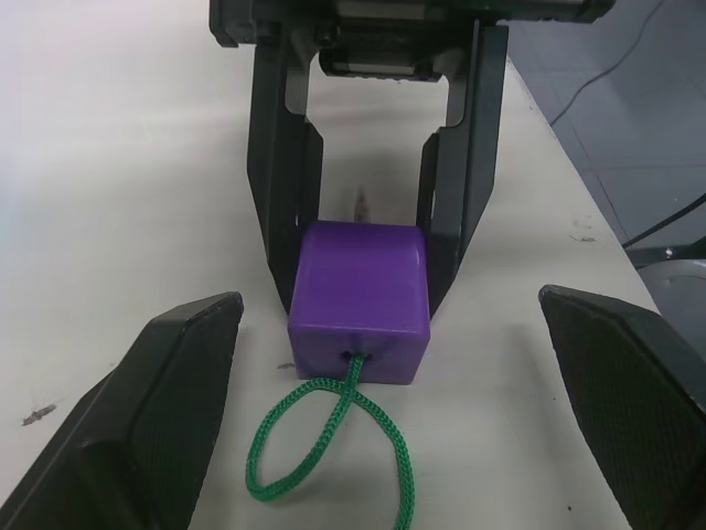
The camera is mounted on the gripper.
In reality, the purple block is 2.9 centimeters wide.
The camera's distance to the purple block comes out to 9.2 centimeters.
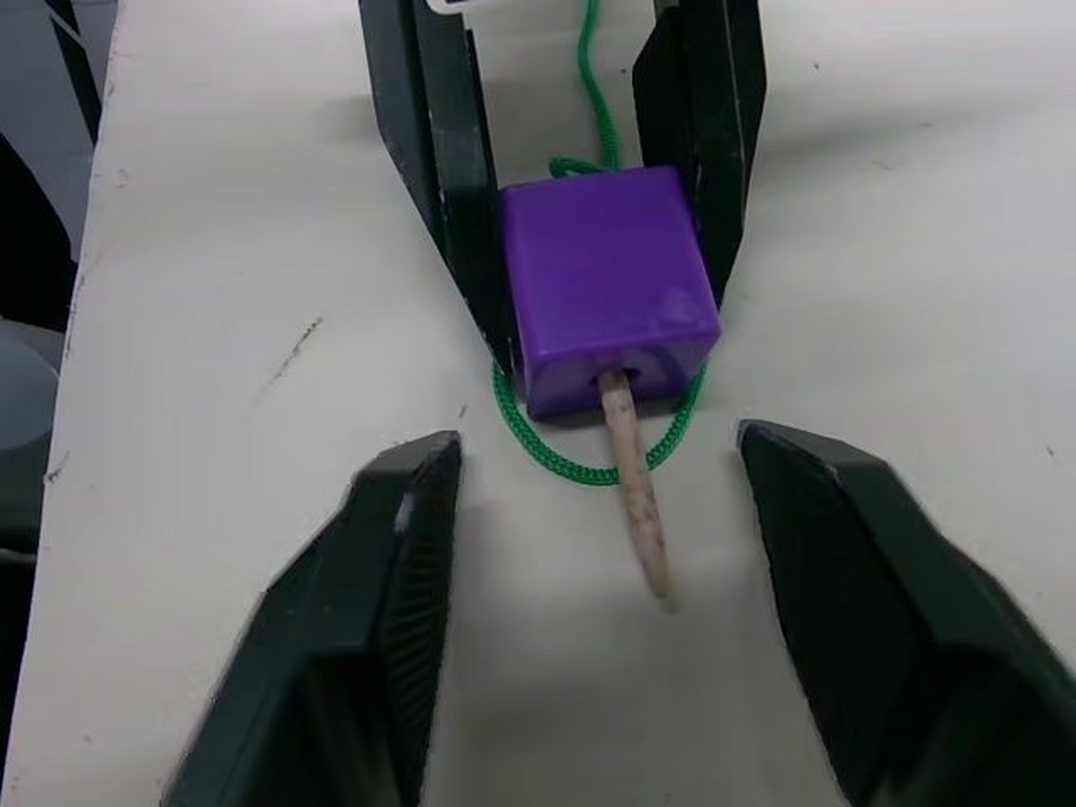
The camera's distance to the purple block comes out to 9.5 centimeters.
